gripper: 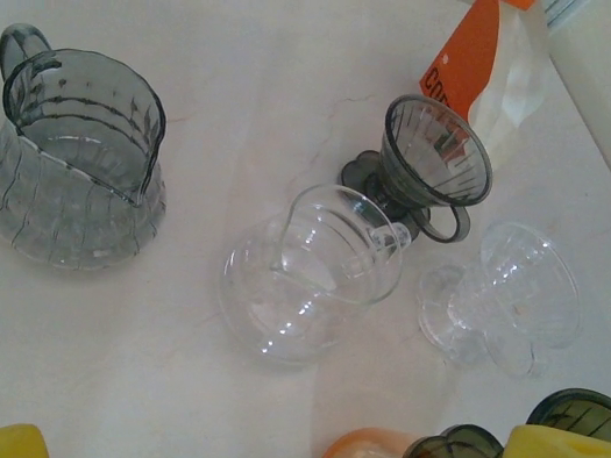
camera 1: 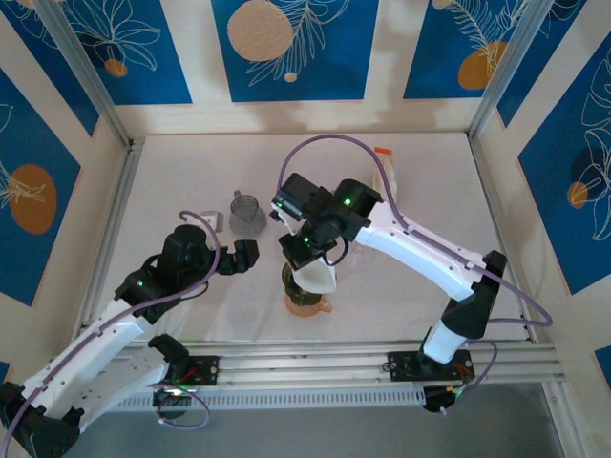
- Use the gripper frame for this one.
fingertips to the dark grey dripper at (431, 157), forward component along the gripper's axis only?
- 34.7 cm
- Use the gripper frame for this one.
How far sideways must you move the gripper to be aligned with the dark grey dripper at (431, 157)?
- 14.2 cm right
